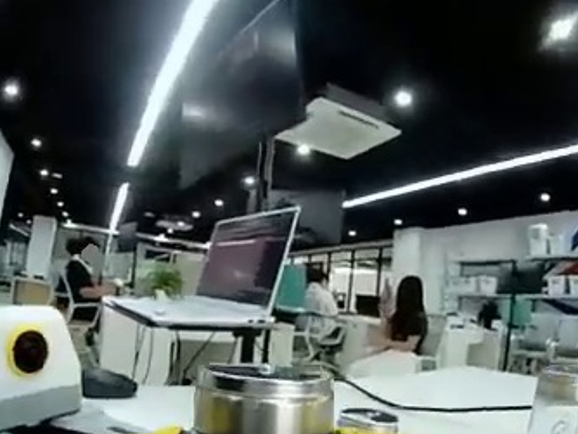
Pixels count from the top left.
Input: How far does the spot at pixel [244, 9] lie from the point of view of this shot? Roughly is fine.
Output: Around 2.4 metres
Input: how far is the spot at pixel [471, 346] from the spot at pixel [371, 332] in real life
Roughly is fine.
Output: Around 1.1 metres
Input: which one is more distant the spot at pixel [471, 346] or the spot at pixel [61, 225]
Output: The spot at pixel [61, 225]
Input: is the spot at pixel [305, 180] closer than 2.1 metres to the camera
Answer yes or no.
Output: No
Input: how far apart the spot at pixel [305, 180] and the spot at pixel [471, 251]
Roughly is fine.
Output: Around 2.8 metres
Input: Let me know whether the spot at pixel [187, 218] is farther from the camera than 9.1 metres. Answer yes or no.
Output: No
Input: Could you estimate how far the spot at pixel [371, 332] is from the camera? Roughly is fine.
Output: Around 3.5 metres
Input: Is the gap between the camera and the spot at pixel [471, 251] smaller than 10 metres? Answer yes or no.
Output: Yes
